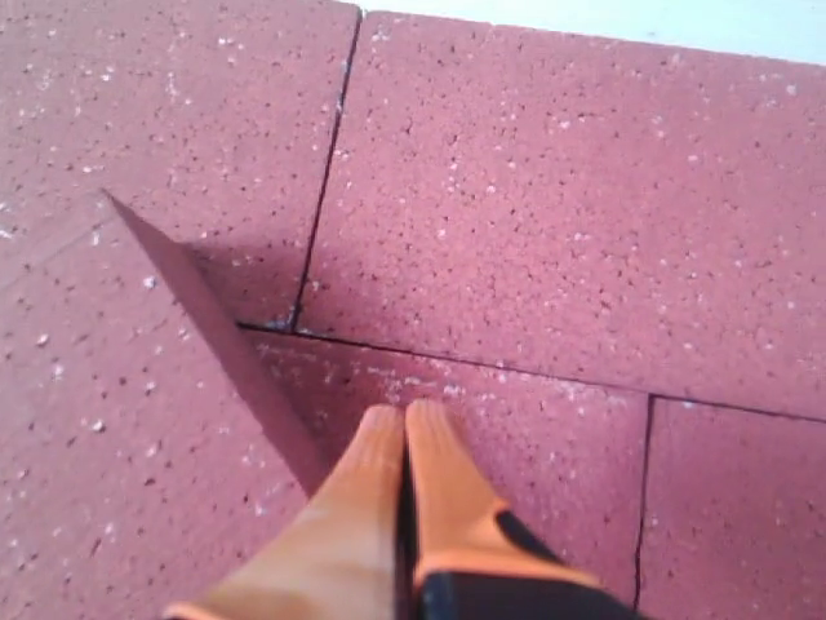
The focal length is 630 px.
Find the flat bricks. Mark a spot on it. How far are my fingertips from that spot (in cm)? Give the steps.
Where the fingertips would meet: pixel (408, 451), depth: about 12.0 cm
Flat bricks: pixel (581, 220), depth: about 20.5 cm
Ahead = object depth - fingertip depth = 20.5 - 12.0 = 8.5 cm
Right of the fingertips: about 5.5 cm
Down from the fingertips: about -5.2 cm
Distance = sqrt(ahead^2 + right^2 + down^2) = sqrt(8.5^2 + 5.5^2 + (-5.2)^2) = 11.4 cm
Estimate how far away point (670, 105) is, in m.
0.21
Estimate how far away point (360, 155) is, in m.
0.21
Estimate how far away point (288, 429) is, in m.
0.17
